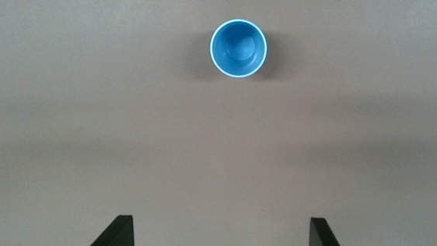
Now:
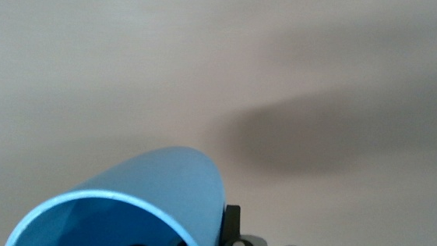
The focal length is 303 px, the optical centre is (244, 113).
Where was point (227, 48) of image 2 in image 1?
[156, 10]
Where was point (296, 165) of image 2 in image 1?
[183, 81]
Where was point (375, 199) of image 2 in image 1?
[222, 109]
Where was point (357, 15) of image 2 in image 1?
[221, 7]
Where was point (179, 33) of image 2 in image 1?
out of view
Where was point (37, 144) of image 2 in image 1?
[40, 43]
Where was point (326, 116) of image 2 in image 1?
[201, 57]
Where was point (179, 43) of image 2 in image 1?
[133, 2]
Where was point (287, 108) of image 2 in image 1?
[182, 48]
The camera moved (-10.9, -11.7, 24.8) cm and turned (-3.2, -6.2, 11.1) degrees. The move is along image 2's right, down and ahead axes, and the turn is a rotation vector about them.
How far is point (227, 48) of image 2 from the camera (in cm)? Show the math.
Same point in image 1: (156, 10)
Lens distortion: small
Without the rotation = (156, 10) rotated by (3.2, 6.2, -11.1) degrees = (170, 10)
Disparity in x = 170 - 227 = -57 px
Pixels from centre = 170 - 244 = -74 px
Depth = (focal length * move right - pixels from centre * move ahead) / disparity = (303 * (-10.9) - (-74) * 24.8) / (-57) = (-3302.7 - (-1835.2)) / (-57) = -1467.5 / (-57) = 25.7 cm
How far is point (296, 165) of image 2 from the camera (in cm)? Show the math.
Same point in image 1: (183, 81)
Lens distortion: small
Without the rotation = (183, 81) rotated by (3.2, 6.2, -11.1) degrees = (209, 74)
Disparity in y = 74 - 165 = -91 px
Pixels from centre = 74 - 113 = -39 px
Depth = (focal length * move down - pixels from centre * move ahead) / disparity = (303 * (-11.7) - (-39) * 24.8) / (-91) = (-3545.1 - (-967.2)) / (-91) = -2577.9 / (-91) = 28.3 cm
